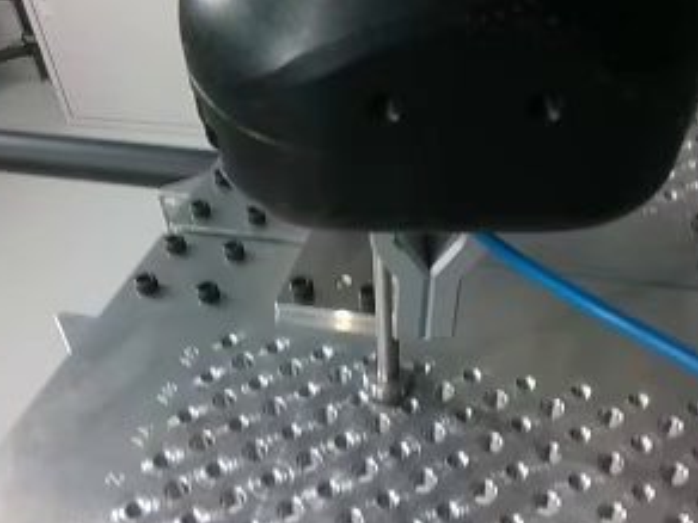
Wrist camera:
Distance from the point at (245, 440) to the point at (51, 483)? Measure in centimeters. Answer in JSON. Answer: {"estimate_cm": 6.7}
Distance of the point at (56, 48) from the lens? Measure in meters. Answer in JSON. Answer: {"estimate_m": 1.777}
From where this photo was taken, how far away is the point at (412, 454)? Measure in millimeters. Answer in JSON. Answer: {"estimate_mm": 252}
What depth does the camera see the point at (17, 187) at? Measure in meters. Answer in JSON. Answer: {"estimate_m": 1.724}
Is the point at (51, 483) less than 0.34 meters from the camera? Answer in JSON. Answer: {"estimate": true}
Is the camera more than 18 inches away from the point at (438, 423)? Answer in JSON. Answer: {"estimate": false}
